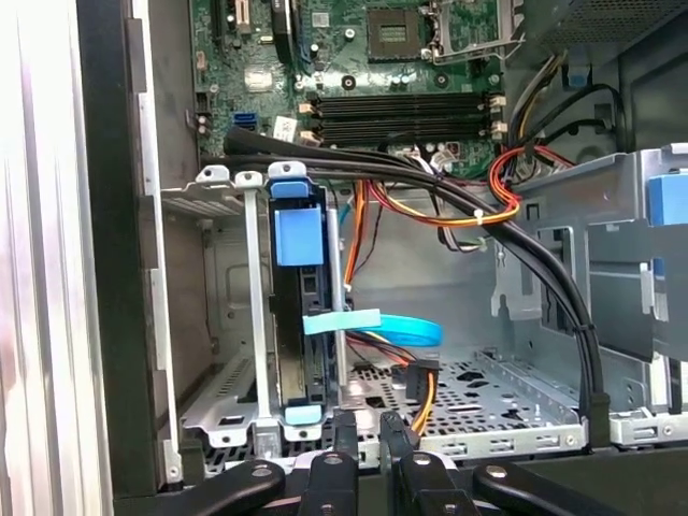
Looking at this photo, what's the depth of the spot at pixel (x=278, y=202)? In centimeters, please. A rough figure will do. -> 20 centimeters
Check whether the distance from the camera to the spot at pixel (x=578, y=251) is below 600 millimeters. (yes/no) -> Yes
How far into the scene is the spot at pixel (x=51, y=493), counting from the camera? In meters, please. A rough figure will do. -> 0.17 meters
